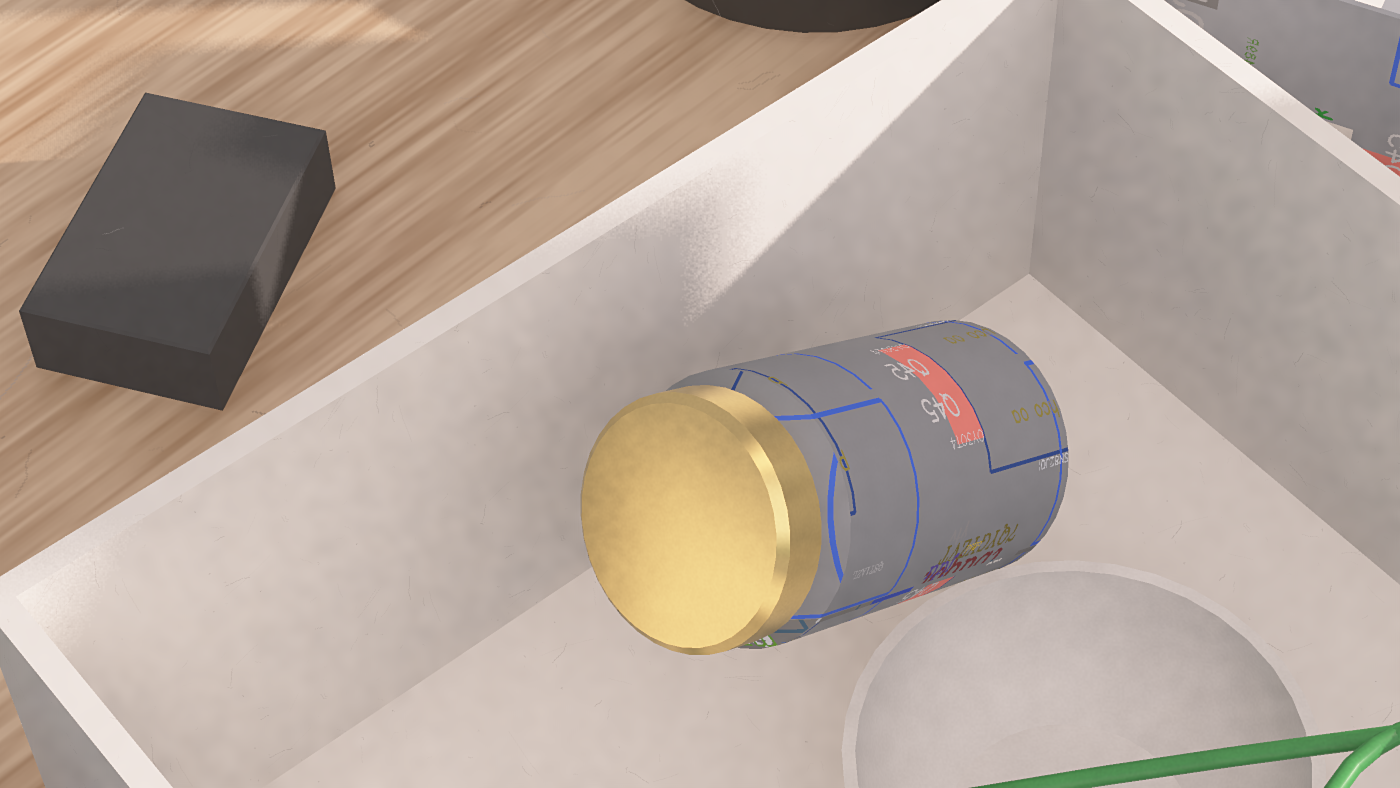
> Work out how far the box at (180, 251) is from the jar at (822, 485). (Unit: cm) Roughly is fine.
23 centimetres.
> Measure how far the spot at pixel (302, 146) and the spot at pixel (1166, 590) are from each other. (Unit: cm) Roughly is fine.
27 centimetres.
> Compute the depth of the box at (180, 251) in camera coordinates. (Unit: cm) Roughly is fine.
77 centimetres.
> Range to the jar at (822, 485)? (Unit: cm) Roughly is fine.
61 centimetres.
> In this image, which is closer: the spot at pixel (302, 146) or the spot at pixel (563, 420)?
The spot at pixel (563, 420).
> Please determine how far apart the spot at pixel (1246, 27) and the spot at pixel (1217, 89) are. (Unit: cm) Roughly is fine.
7 centimetres.
